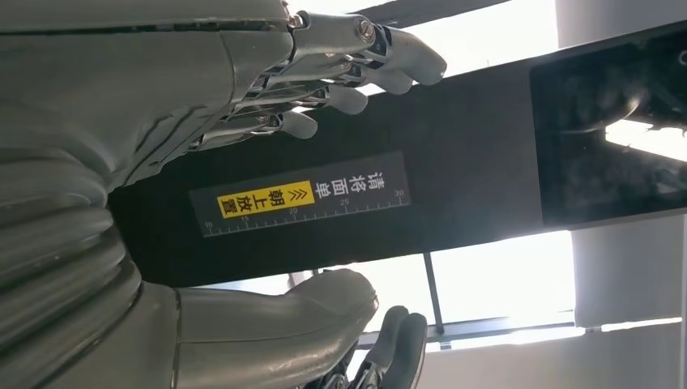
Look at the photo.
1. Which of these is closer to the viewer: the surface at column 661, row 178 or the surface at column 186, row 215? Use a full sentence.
Out of the surface at column 661, row 178 and the surface at column 186, row 215, closest to the camera is the surface at column 661, row 178.
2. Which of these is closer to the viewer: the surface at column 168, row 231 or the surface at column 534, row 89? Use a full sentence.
Out of the surface at column 168, row 231 and the surface at column 534, row 89, closest to the camera is the surface at column 534, row 89.
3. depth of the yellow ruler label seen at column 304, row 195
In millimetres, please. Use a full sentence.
Relative to the camera, the yellow ruler label seen at column 304, row 195 sits at a depth of 300 mm.
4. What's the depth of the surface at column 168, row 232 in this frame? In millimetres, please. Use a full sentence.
The distance between the lens and the surface at column 168, row 232 is 328 mm.
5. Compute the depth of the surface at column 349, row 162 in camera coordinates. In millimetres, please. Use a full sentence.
In camera coordinates, the surface at column 349, row 162 has a depth of 286 mm.
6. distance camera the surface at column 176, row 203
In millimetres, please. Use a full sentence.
Measured from the camera, the surface at column 176, row 203 is 319 mm away.
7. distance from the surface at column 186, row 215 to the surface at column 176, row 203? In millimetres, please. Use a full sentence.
The surface at column 186, row 215 and the surface at column 176, row 203 are 15 mm apart.
